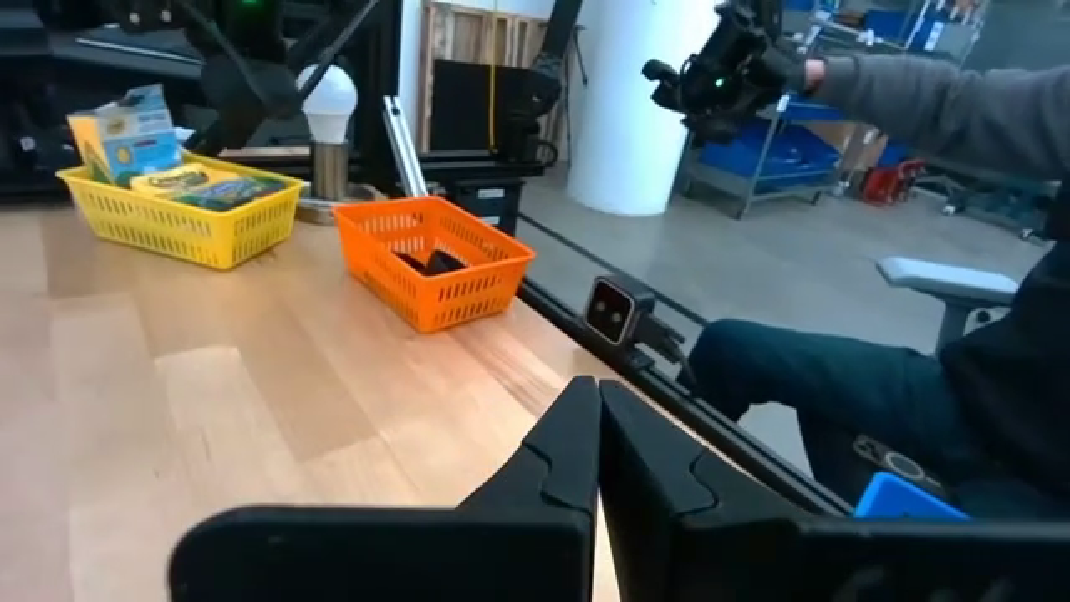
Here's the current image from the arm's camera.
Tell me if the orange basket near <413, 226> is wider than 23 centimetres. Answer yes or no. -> no
